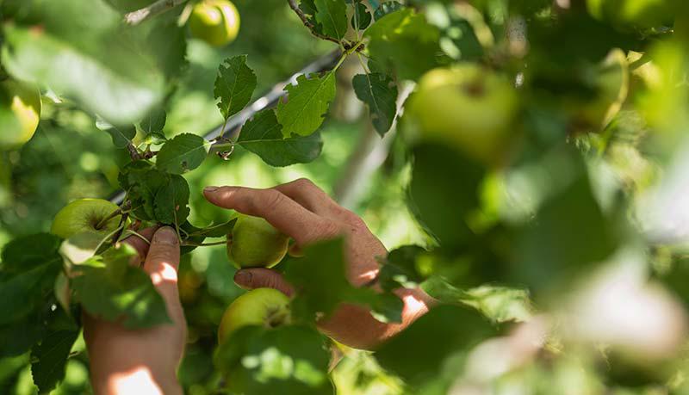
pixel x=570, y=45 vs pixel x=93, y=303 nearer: pixel x=570, y=45
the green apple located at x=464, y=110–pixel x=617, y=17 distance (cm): 11.7
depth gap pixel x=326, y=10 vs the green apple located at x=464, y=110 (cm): 27.4
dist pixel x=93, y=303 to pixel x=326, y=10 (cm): 35.6
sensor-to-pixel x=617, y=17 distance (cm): 60.2
